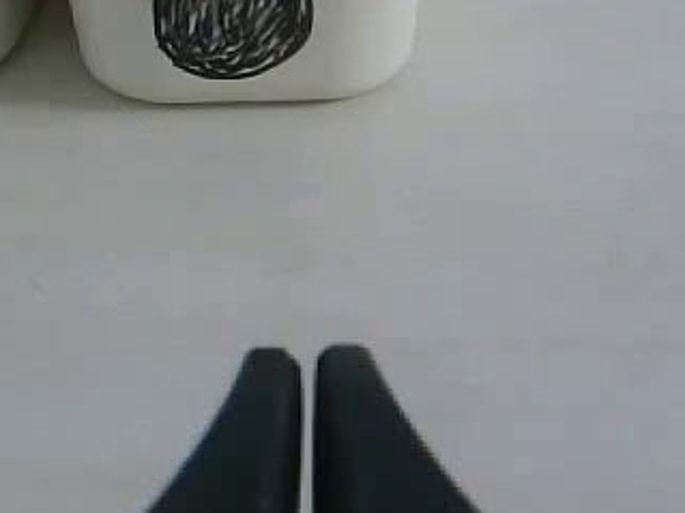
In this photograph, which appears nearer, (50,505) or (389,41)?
(50,505)

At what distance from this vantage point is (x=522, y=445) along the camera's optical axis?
34.2 cm

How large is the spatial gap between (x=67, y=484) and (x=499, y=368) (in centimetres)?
14.4

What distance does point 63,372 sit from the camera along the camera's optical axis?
1.184ft

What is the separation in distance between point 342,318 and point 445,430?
0.192 ft

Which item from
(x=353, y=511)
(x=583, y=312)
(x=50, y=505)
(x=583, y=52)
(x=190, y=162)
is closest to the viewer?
(x=353, y=511)

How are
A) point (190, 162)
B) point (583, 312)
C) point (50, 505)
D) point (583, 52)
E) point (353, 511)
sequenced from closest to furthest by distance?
point (353, 511)
point (50, 505)
point (583, 312)
point (190, 162)
point (583, 52)

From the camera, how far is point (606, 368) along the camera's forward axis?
367 millimetres

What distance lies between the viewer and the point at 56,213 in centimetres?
42.3

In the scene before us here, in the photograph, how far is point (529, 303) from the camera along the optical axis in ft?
1.275

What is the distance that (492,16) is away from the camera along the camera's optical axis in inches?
21.60

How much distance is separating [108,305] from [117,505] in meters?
0.084

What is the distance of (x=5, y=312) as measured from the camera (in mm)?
382

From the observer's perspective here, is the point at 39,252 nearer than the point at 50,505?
No

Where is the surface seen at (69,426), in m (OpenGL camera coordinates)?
(-0.087, -0.053, -0.344)

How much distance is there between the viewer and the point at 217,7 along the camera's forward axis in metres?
0.438

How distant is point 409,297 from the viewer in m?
0.391

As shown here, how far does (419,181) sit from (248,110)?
0.092 m

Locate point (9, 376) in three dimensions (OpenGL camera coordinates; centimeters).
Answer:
(-11.1, -4.0, -36.0)

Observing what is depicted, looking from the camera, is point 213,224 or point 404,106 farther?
point 404,106

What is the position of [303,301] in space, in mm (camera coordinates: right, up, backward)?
(-14, -16, -388)

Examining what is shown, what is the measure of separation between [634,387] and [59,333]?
0.196 m

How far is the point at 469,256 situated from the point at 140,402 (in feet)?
0.445
